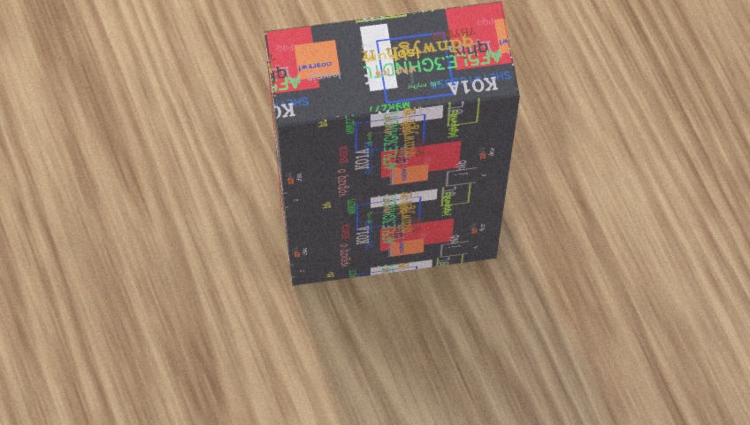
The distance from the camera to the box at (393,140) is 82 cm.
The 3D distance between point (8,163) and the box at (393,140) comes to 23 cm.
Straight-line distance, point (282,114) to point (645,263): 23 cm.
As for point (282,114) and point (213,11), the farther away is point (213,11).
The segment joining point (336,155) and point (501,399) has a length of 16 cm.
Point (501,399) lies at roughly 93 cm from the camera.
